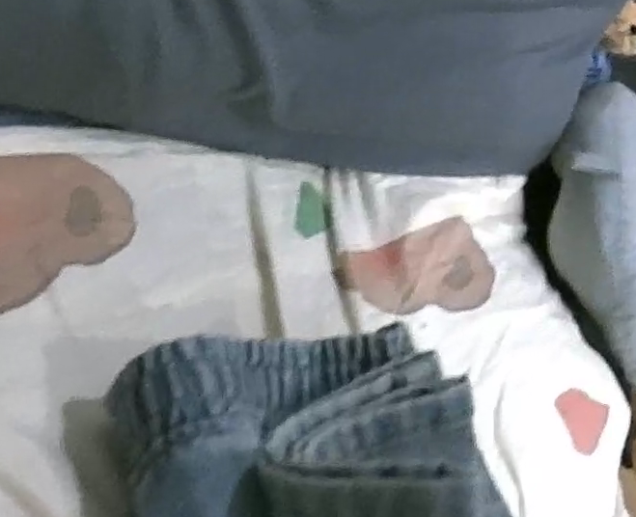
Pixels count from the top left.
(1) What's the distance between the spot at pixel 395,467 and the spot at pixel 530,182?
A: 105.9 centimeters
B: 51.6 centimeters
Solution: B: 51.6 centimeters
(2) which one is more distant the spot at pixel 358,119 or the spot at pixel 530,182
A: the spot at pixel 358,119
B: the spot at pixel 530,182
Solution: B: the spot at pixel 530,182
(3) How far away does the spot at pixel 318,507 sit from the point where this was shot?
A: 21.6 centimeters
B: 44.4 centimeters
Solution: A: 21.6 centimeters
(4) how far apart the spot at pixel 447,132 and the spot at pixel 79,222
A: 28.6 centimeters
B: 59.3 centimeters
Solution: A: 28.6 centimeters
